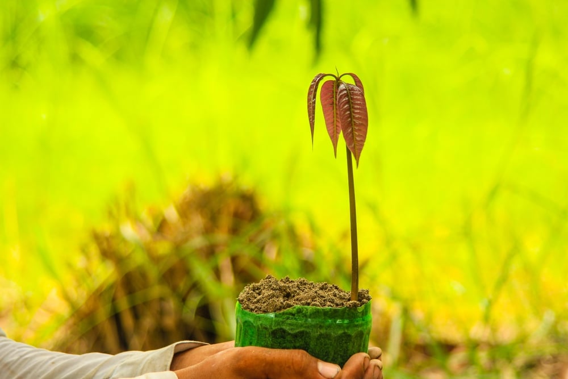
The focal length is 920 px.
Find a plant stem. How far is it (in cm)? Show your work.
Position in the image: (353, 232)
Edges: (346, 145), (355, 300)
Span in pixels = √((355 - 346)² + (300 - 145)²) = 155 px
Real span ≈ 12.8 cm
Distance = focal length · real span / span in pixels = 920 · 12.8 / 155 = 76.0 cm
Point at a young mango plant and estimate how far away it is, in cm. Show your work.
Position in the image: (354, 134)
Edges: (333, 74), (357, 299)
Span in pixels = √((357 - 333)² + (299 - 74)²) = 226 px
Real span ≈ 18.2 cm
Distance = focal length · real span / span in pixels = 920 · 18.2 / 226 = 74.1 cm
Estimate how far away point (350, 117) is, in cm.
72.6
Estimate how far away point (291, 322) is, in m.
0.753
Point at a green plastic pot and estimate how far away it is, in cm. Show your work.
Position in the image: (308, 330)
Edges: (237, 328), (370, 332)
Span in pixels = √((370 - 237)² + (332 - 328)²) = 133 px
Real span ≈ 11.0 cm
Distance = focal length · real span / span in pixels = 920 · 11.0 / 133 = 76.1 cm
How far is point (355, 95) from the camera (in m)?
0.734
